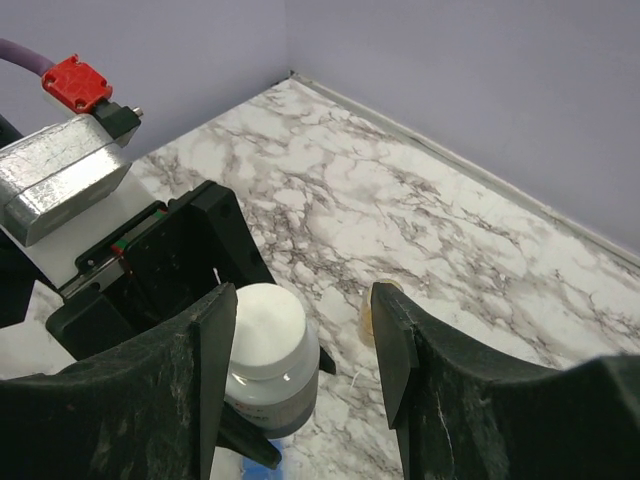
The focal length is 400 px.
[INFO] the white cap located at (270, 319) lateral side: Left
